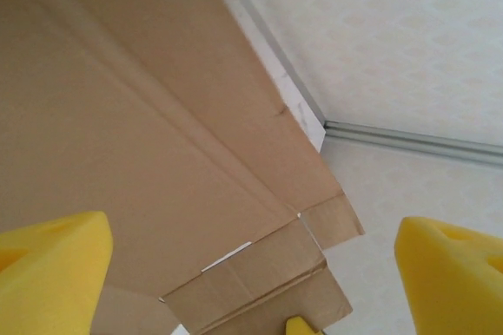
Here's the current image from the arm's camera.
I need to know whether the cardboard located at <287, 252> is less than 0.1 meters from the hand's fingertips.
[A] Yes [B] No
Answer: [B] No
